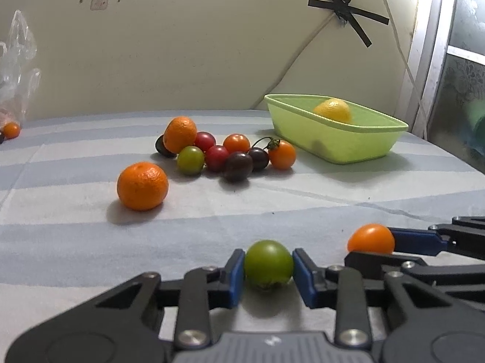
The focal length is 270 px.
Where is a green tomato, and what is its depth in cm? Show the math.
Location: (269, 264)
Edge pixels: (268, 240), (268, 288)
Size in the image = 288 − 240 = 48 px
Actual size ≈ 2.6 cm
Distance = focal length × actual size / size in the image = 270 × 2.6 / 48 = 14.6 cm
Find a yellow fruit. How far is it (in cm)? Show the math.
Location: (334, 108)
Edge pixels: (318, 104), (351, 114)
Size in the image = √((351 − 318)² + (114 − 104)²) = 34 px
Actual size ≈ 4.5 cm
Distance = focal length × actual size / size in the image = 270 × 4.5 / 34 = 35.7 cm
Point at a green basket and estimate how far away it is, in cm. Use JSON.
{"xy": [340, 143], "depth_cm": 29.7}
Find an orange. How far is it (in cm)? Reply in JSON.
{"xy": [142, 184], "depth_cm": 18.1}
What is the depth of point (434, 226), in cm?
17.1
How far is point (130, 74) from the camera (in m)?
0.420
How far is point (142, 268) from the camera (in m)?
0.148
